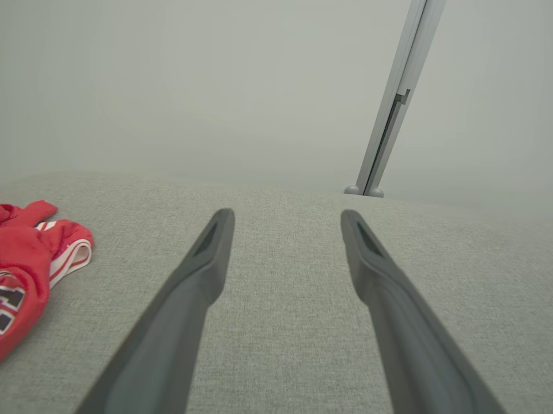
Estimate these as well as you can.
### Can you tell how far the spot at x=209, y=22 is from the camera (centimetres)? Round it. Format: JSON
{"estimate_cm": 55}

### From the camera's point of view, which is nearer: the spot at x=366, y=377 or the spot at x=60, y=98? Format: JSON
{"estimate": "spot at x=366, y=377"}

### Can you estimate how far the spot at x=434, y=149 is from the spot at x=53, y=176 (centimetres)? Round it. Format: JSON
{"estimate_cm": 77}

### Depth estimate for the spot at x=434, y=149, please. (in centimetres) Round it. Format: JSON
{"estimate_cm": 68}

### Tell me the distance from the viewpoint to the spot at x=53, y=176. (in centimetres) Round it. Format: JSON
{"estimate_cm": 41}

